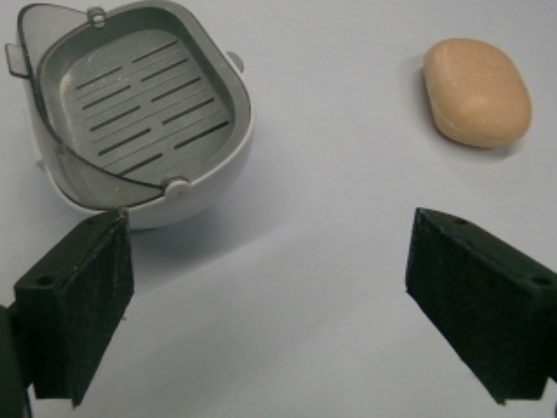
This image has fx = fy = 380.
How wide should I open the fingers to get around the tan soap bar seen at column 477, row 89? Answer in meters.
It measures about 0.058 meters.

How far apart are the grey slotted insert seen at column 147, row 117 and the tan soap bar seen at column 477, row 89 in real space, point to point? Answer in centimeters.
Close to 18.8 centimeters.

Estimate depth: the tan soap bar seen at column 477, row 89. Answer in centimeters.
It's 21.5 centimeters away.

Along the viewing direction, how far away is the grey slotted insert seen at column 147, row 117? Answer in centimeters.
The depth is 17.3 centimeters.

